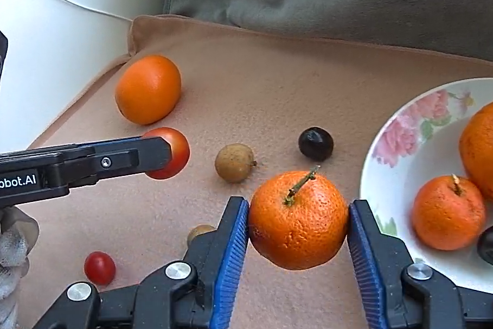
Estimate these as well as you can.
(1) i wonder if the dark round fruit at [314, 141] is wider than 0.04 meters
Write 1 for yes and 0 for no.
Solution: 0
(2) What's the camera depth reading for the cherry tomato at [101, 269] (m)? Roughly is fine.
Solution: 0.19
